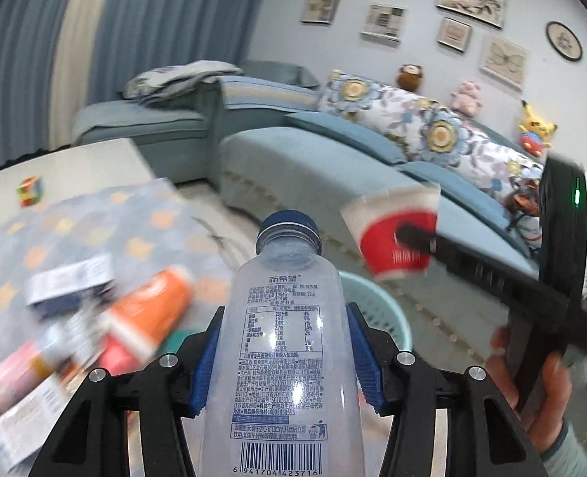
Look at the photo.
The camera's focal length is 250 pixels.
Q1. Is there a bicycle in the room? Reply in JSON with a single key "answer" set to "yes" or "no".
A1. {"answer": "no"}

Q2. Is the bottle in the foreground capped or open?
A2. It is capped.

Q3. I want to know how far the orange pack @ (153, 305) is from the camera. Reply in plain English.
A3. I'd say 9.3 inches.

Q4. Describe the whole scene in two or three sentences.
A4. A clear bottle with a dark cap is in the foreground between black gripper fingers, in what looks like a living room. Blurry colourful packages lie on a patterned tablecloth to the left, and another black gripper on the right holds a red and white item above a round container. Behind them are a sofa with floral cushions, soft toys and framed pictures on the wall.

